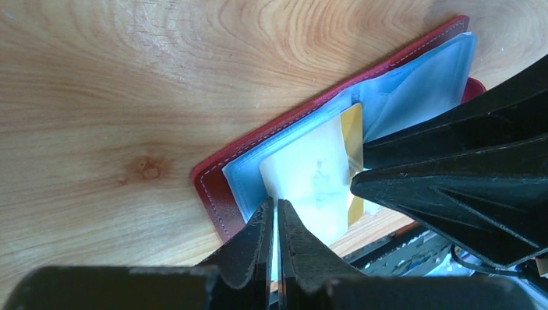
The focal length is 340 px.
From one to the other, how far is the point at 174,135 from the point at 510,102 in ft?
0.432

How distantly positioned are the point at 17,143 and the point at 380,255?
299 mm

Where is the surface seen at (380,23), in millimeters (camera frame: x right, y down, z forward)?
(44, -54, 141)

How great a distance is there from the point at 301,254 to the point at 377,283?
5.5cm

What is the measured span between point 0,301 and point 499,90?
0.661 feet

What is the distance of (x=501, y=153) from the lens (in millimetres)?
125

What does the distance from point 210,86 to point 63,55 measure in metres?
0.041

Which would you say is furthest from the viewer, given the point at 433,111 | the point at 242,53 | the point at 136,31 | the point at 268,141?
the point at 433,111

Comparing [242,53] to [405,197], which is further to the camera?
[405,197]

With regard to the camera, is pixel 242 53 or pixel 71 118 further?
pixel 242 53

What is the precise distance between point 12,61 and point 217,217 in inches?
3.45

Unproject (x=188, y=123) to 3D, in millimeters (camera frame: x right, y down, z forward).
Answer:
(-28, -10, 112)

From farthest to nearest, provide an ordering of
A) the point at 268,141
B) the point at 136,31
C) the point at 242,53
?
the point at 268,141 → the point at 242,53 → the point at 136,31

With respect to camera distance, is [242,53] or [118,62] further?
[242,53]

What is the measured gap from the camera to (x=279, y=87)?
0.127 meters

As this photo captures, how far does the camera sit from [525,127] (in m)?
0.139

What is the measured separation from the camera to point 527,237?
0.135m

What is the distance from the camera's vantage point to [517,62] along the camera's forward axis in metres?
0.252

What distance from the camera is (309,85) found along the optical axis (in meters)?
0.135

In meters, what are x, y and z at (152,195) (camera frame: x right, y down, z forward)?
(-0.043, 0.014, 0.119)

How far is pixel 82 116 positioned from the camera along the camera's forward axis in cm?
9.1

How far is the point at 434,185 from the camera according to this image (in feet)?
0.457

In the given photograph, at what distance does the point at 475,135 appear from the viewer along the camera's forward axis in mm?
147
